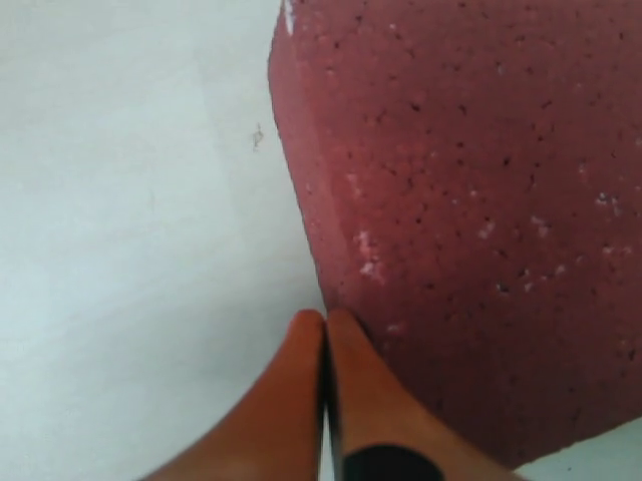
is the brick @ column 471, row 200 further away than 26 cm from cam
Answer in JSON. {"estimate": false}
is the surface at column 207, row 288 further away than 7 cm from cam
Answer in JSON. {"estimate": true}
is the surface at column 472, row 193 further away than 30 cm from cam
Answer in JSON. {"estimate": false}
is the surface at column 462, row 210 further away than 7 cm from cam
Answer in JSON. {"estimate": true}
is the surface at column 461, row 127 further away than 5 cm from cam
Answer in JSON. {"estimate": true}
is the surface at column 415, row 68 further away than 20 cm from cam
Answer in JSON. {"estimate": false}
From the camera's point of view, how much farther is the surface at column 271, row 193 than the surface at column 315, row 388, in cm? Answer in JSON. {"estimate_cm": 7.0}
